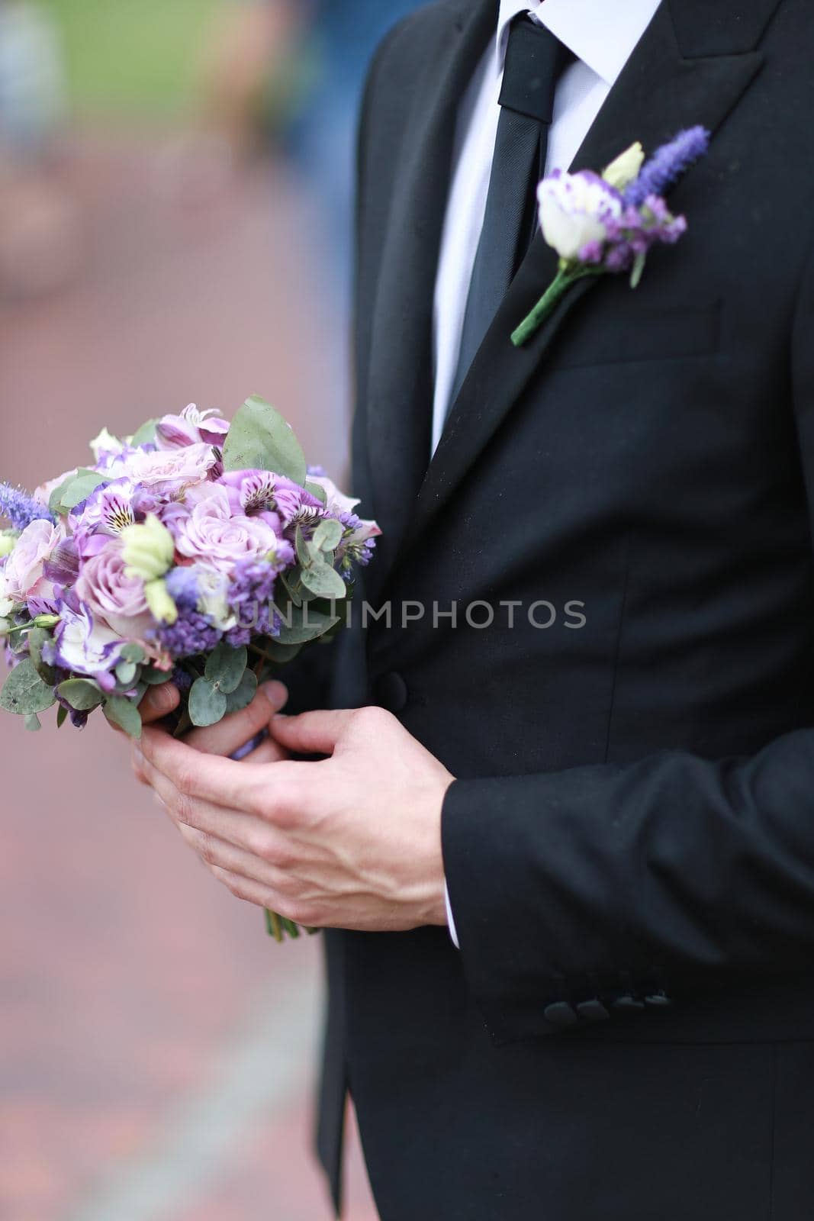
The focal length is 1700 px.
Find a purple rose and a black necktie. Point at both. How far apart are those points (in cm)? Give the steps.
Purple rose: at (221, 531), depth ≈ 78.4 cm
Black necktie: at (512, 176), depth ≈ 85.2 cm
Gap in the image plane ≈ 22.8 cm
Depth gap = 85.2 - 78.4 = 6.8 cm
Straight-line distance = sqrt(gap in the image plane^2 + depth gap^2) = sqrt(22.8^2 + 6.8^2) = 23.8 cm
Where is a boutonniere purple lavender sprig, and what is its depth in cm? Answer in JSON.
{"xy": [609, 217], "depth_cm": 74.9}
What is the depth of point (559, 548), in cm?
80.8
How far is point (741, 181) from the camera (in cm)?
75.1
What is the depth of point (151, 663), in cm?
80.2
